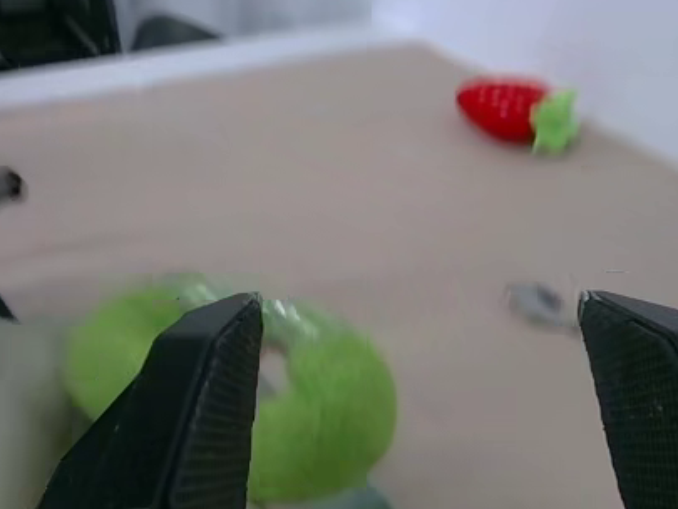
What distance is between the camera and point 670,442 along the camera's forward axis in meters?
0.074

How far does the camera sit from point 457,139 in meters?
0.648

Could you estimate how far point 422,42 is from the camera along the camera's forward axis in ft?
2.915

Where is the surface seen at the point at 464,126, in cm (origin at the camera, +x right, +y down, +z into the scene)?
(12.9, -13.1, 67.6)

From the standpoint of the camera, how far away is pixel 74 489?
0.206 ft

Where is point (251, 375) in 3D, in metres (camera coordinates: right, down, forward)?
(-0.012, 0.017, 0.094)

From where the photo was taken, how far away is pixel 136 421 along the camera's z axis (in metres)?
0.068

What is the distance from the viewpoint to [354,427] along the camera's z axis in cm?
14.4

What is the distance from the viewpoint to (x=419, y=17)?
88.3cm

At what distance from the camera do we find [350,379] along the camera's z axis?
147 mm

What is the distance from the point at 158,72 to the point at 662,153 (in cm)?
56.5

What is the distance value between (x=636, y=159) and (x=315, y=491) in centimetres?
57.3

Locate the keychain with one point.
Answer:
(282, 397)
